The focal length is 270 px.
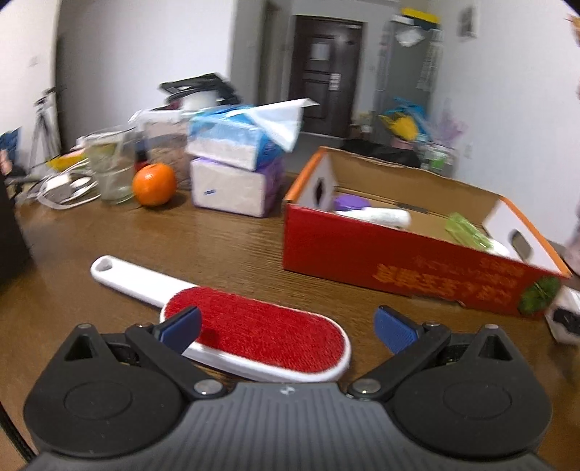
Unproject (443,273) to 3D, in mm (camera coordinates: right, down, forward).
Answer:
(139, 28, 213)

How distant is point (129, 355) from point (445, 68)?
278.4cm

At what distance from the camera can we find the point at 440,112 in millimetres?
1947

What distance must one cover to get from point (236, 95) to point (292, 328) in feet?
1.160

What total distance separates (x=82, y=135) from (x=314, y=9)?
3.976 meters

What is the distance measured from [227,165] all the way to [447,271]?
26.2cm

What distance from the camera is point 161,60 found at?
2102mm

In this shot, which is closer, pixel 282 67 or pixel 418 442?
pixel 418 442

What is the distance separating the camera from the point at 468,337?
81mm

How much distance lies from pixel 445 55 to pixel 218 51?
2.124m

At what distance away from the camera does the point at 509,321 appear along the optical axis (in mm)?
211

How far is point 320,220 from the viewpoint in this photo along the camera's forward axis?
0.716 feet

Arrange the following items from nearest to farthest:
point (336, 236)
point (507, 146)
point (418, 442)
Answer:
point (418, 442), point (336, 236), point (507, 146)

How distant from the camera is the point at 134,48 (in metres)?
2.031

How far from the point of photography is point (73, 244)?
0.254m

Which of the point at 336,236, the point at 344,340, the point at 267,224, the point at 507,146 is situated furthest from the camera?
the point at 507,146

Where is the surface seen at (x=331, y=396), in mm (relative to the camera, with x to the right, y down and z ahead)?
(10, 36, 56)

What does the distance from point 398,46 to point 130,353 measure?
9.902 ft

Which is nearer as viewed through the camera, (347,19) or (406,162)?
(406,162)

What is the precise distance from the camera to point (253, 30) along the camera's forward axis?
2331mm

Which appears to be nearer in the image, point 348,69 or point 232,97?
point 232,97

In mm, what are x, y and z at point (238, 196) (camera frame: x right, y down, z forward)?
(-61, -55, 326)

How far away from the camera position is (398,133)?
7.283 feet
